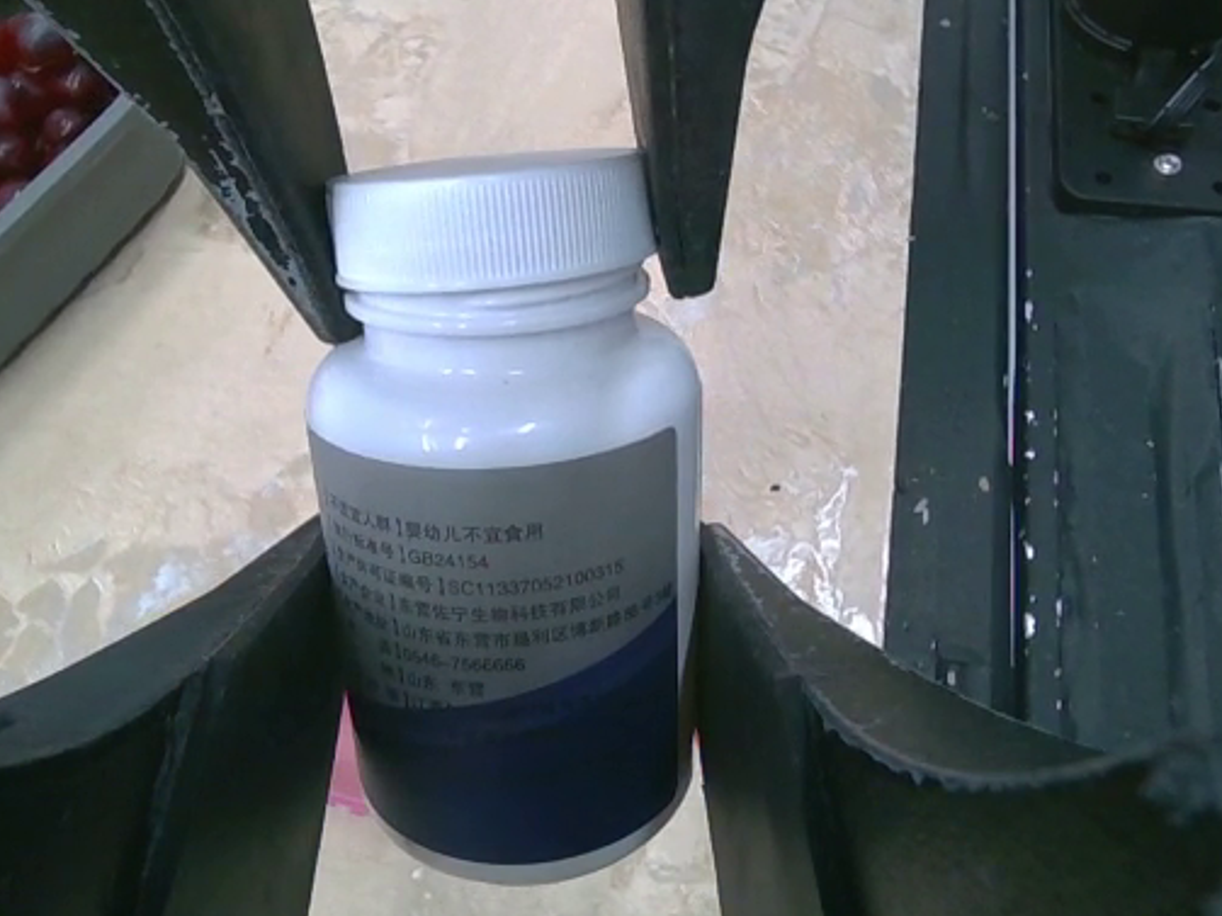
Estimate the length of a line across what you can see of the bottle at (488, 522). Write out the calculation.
Actual span ≈ 4.6 cm
Edge pixels: (324, 534), (697, 507)
Span in the image = √((697 − 324)² + (534 − 507)²) = 374 px
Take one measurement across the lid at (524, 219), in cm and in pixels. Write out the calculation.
Actual span ≈ 3.5 cm
Edge pixels: (335, 234), (647, 210)
Span in the image = √((647 − 335)² + (234 − 210)²) = 313 px
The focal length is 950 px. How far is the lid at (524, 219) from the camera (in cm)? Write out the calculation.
Depth = focal length × actual span / span in the image = 950 × 3.5 / 313 = 10.6 cm
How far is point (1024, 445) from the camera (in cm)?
31.5
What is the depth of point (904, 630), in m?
0.296
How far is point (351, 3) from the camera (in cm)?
45.6
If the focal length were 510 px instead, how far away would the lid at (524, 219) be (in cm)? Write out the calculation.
Depth = focal length × actual span / span in the image = 510 × 3.5 / 313 = 5.7 cm
